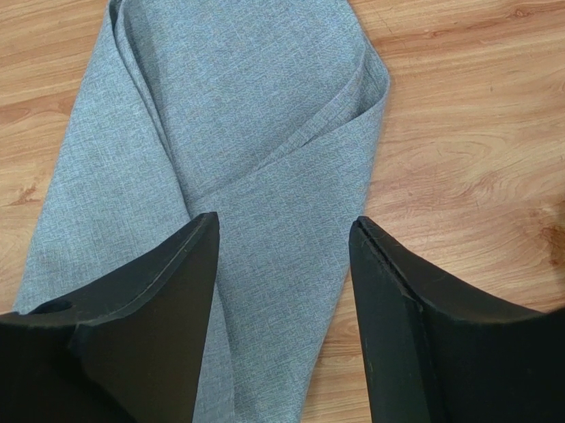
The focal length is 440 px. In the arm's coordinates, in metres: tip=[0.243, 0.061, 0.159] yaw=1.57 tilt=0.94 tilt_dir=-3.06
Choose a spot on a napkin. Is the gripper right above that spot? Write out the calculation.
Napkin: at (242, 106)
Going straight down, the gripper lands at: (309, 214)
Error right in the picture ≈ -0.046 m
Error up in the picture ≈ 0.074 m
Picture right, in the arm's axes = (cos(yaw), sin(yaw)) = (cos(1.57), sin(1.57)) = (0.001, 1.000)
Picture up, in the arm's axes = (-sin(yaw), cos(yaw)) = (-1.000, 0.001)
Move = error right · picture right + error up · picture up = -0.046 · (0.001, 1.000) + 0.074 · (-1.000, 0.001) = (-0.074, -0.046) m
Target = tip + move = (0.243, 0.061) + (-0.074, -0.046) = (0.169, 0.015) m
Distance to move = √((-0.074)² + (-0.046)²) = 0.087 m
Lined up (within 0.02 m)? 0.087 ≥ 0.02, so no
